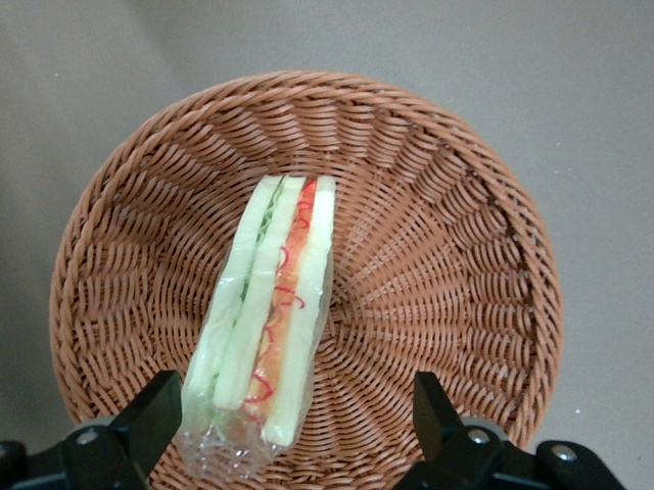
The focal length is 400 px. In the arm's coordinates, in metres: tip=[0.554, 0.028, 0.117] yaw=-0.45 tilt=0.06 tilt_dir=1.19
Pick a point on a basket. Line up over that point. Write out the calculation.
Basket: pixel (446, 283)
Where the gripper would land: (301, 371)
Error right in the image ≈ 0.089 m
Error up in the image ≈ 0.018 m
Image right, in the arm's axes = (cos(yaw), sin(yaw)) = (cos(-0.45), sin(-0.45)) = (0.900, -0.435)
Image up, in the arm's axes = (-sin(yaw), cos(yaw)) = (0.435, 0.900)
Move = error right · image right + error up · image up = 0.089 · (0.900, -0.435) + 0.018 · (0.435, 0.900) = (0.088, -0.023) m
Goal = tip + move = (0.554, 0.028) + (0.088, -0.023) = (0.642, 0.005) m
Length of the move = √(0.088² + (-0.023)²) = 0.091 m
Lined up before the move (within 0.02 m)? 0.091 ≥ 0.02, so no
